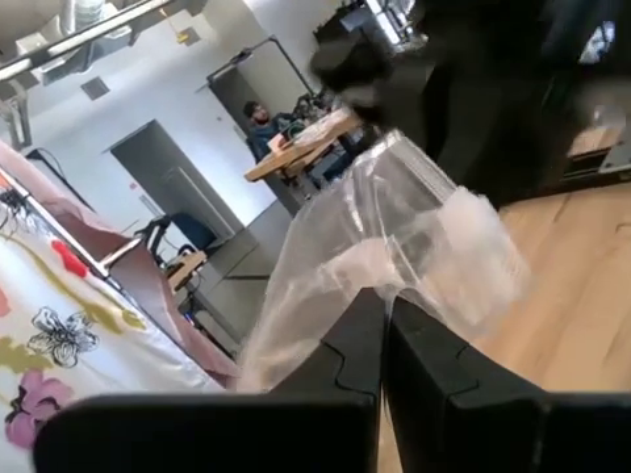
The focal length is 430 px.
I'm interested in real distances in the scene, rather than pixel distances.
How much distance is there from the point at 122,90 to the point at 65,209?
4.083 m

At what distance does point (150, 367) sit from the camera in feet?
3.971

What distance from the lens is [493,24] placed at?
0.493ft

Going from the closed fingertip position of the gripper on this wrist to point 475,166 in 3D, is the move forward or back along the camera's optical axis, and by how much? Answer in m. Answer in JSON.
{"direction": "forward", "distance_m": 0.047}

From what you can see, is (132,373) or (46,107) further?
(46,107)

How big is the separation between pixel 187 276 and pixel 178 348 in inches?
49.10

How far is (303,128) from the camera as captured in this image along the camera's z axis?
6.746 ft

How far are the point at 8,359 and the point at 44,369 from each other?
8.0cm

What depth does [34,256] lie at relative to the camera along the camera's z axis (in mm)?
1110

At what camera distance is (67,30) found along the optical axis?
3.662 m

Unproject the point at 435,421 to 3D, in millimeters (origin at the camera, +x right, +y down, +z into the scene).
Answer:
(18, 28, 62)

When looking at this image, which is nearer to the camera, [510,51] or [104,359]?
[510,51]

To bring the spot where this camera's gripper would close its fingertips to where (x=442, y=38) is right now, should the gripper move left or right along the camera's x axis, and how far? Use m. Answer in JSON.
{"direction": "right", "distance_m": 0.032}

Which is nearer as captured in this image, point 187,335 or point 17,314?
point 17,314

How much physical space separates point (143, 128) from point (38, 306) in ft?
13.925

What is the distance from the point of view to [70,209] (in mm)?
1306

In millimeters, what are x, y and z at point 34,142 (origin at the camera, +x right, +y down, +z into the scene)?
(-2846, -955, 4509)

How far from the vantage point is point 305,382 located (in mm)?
62

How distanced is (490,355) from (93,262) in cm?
107.7

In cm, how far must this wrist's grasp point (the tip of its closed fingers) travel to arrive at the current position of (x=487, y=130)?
8.6

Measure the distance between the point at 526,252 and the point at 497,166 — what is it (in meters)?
0.445

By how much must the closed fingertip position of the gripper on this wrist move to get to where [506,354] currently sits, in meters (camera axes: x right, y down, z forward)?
(0.184, 0.104, 0.324)

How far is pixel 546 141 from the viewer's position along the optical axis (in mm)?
149

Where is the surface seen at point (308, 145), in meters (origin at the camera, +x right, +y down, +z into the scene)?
(-0.025, -0.353, 1.661)

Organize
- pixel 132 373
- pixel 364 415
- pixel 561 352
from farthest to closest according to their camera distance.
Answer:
pixel 132 373, pixel 561 352, pixel 364 415

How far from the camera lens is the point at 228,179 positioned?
530.2cm

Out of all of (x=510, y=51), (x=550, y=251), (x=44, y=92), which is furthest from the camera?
(x=44, y=92)
